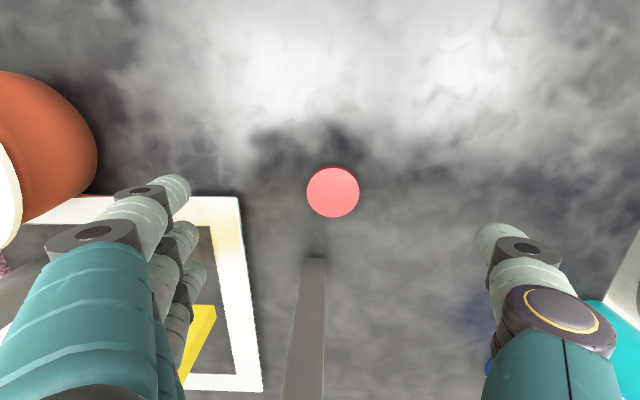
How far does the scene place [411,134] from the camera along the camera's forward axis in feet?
0.92

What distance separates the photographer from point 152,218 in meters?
0.13

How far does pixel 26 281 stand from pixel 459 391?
2.047 ft

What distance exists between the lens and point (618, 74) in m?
0.25

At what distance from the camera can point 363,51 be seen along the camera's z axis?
253 mm

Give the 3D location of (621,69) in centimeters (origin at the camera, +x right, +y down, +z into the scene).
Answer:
(28.6, -12.4, 25.1)

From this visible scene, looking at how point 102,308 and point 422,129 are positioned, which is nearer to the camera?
point 102,308

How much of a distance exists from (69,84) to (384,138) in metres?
0.33

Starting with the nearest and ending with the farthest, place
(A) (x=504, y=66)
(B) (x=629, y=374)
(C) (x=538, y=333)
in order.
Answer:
(C) (x=538, y=333), (A) (x=504, y=66), (B) (x=629, y=374)

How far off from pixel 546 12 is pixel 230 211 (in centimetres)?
36.1

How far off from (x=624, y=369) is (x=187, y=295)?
0.44 meters

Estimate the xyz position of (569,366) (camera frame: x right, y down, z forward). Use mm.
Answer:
(80, 53, 85)

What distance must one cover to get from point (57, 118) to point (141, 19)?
12.3 cm

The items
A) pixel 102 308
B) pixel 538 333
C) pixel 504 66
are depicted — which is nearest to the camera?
pixel 102 308

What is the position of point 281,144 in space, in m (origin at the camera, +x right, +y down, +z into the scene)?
(-0.042, -0.061, 0.290)

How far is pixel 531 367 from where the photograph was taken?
0.09 meters

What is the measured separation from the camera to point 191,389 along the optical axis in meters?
0.43

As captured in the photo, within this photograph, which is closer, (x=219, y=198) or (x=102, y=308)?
(x=102, y=308)

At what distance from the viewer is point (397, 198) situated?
0.31 metres

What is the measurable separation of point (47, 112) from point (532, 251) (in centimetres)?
39.9

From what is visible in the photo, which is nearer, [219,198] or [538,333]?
[538,333]

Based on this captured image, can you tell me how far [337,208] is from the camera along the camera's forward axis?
0.31 metres

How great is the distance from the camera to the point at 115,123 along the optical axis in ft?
0.95
